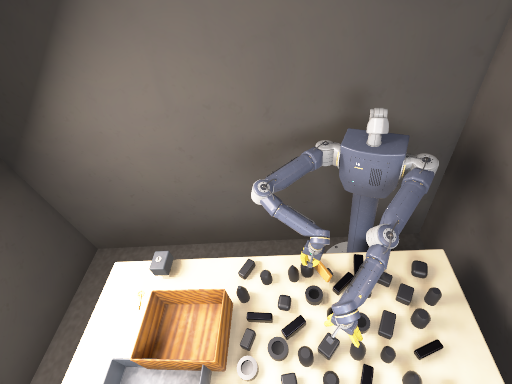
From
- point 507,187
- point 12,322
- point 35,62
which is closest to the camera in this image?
point 507,187

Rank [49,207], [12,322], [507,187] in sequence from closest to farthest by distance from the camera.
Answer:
[507,187], [12,322], [49,207]

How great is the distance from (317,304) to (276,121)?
109.3cm

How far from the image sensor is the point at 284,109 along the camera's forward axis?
169.7cm

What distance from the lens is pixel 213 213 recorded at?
8.137 ft

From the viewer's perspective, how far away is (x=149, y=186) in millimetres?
2270

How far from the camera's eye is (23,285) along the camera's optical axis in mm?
2228

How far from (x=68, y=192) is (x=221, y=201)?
129.8 centimetres

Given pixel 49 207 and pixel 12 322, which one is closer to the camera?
pixel 12 322

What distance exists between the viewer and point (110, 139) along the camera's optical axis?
194.1 cm

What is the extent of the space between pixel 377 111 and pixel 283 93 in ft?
1.873

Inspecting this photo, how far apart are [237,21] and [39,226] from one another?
232.3 cm

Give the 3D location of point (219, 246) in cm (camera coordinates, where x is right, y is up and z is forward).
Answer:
(-36.2, -54.0, 279.6)

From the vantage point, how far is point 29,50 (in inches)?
60.04

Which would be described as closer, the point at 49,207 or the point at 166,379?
the point at 166,379

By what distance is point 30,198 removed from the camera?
2.341 meters

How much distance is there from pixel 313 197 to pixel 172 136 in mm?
1160

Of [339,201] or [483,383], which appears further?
[339,201]

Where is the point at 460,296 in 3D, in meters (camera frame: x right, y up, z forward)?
(1.038, -0.530, 1.432)

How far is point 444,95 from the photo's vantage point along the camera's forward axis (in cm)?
157.7

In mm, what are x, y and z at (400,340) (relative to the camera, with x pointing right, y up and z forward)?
(690, -709, 1346)

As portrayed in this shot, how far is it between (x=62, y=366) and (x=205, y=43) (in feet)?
8.700

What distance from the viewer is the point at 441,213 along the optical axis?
2.078 meters
